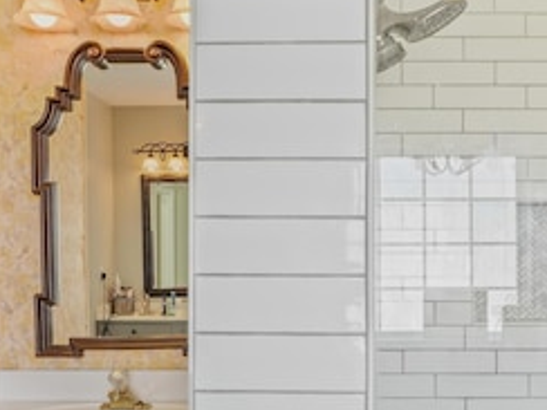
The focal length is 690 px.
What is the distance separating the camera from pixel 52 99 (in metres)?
2.35

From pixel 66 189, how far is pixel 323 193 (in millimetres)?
1424

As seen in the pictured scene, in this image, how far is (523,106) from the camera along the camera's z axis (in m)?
1.25

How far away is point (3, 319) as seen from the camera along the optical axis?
2.33 m

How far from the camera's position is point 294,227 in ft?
3.67

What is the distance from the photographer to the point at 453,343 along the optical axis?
1189 millimetres

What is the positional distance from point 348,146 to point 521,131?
338 millimetres

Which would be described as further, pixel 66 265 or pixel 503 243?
pixel 66 265

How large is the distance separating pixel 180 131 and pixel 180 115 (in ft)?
0.17

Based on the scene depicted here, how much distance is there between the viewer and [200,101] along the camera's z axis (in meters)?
1.15

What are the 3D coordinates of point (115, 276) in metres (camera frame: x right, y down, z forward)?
(-0.51, 0.24, 2.28)

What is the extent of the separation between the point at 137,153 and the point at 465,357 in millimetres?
1432

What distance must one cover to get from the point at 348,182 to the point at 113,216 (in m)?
1.35

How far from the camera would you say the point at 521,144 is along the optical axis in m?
1.21

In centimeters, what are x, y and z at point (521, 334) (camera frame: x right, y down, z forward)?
(45, 24, 120)

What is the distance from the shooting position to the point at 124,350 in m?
2.26

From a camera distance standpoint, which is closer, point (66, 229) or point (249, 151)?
point (249, 151)

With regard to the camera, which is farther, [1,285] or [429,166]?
[1,285]

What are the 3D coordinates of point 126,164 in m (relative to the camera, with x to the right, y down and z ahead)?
(-0.47, -0.12, 2.31)

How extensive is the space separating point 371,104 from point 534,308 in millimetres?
486

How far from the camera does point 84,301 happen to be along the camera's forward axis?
2290 mm
